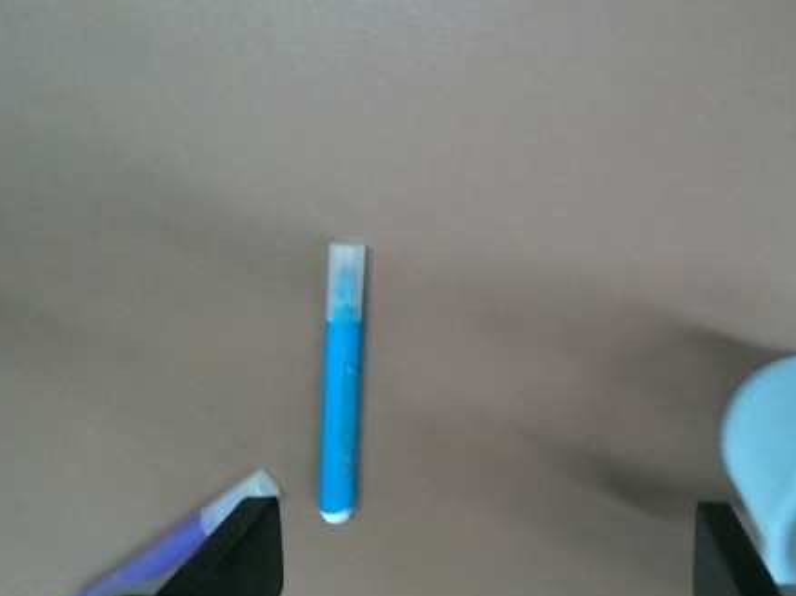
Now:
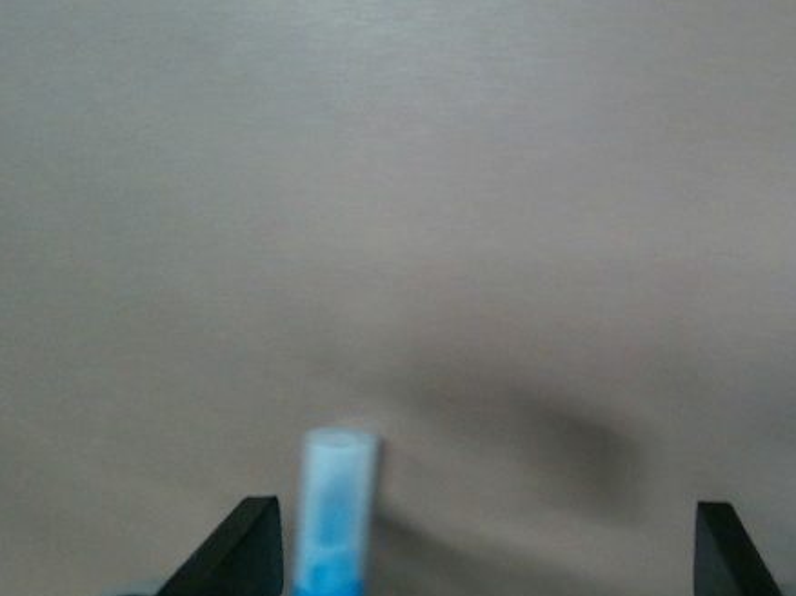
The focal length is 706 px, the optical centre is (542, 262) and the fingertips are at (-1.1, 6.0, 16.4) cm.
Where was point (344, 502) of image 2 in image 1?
[349, 278]
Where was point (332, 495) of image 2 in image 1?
[343, 273]
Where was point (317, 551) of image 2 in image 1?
[336, 302]
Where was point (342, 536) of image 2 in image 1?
[350, 295]
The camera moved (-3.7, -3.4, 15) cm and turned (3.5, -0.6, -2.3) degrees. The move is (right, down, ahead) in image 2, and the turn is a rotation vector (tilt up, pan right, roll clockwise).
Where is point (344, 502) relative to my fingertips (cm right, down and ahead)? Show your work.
Match in image 1: (349, 278)
Lens distortion: small
With the camera's turn undone = (349, 278) rotated by (-3.5, 0.6, 2.3) degrees = (355, 314)
Shift in y = 314 - 502 = -188 px
Pixels from centre = 314 - 262 = 52 px
Depth = (focal length * move down - pixels from centre * move ahead) / shift = (706 * (-3.4) - 52 * 15) / (-188) = (-2400.4 - 780) / (-188) = -3180.4 / (-188) = 16.9 cm
Right of the camera = (x - centre x) * depth / focal length = (344 - 542) * 16.9 / 706 = -4.7 cm
Down from the camera = (y - centre y) * depth / focal length = (502 - 262) * 16.9 / 706 = 5.7 cm
From the fingertips = (right, down, depth) - fingertips = (-4.7, 5.7, 16.9) - (-1.1, 6.0, 16.4) = (-3.6, -0.3, 0.5) cm
If I closed now, would that point be between the fingertips? maybe
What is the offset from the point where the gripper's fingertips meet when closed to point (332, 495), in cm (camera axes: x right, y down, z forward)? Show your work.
Match in image 1: (343, 273)
Lens distortion: small
With the camera's turn undone = (343, 273) rotated by (-3.5, 0.6, 2.3) degrees = (349, 308)
Shift in y = 308 - 495 = -187 px
Pixels from centre = 308 - 262 = 46 px
Depth = (focal length * move down - pixels from centre * move ahead) / shift = (706 * (-3.4) - 46 * 15) / (-187) = (-2400.4 - 690) / (-187) = -3090.4 / (-187) = 16.5 cm
Right of the camera = (x - centre x) * depth / focal length = (332 - 542) * 16.5 / 706 = -4.9 cm
Down from the camera = (y - centre y) * depth / focal length = (495 - 262) * 16.5 / 706 = 5.4 cm
From the fingertips = (right, down, depth) - fingertips = (-4.9, 5.4, 16.5) - (-1.1, 6.0, 16.4) = (-3.8, -0.6, 0.1) cm
If I closed now, would that point be between the fingertips? maybe
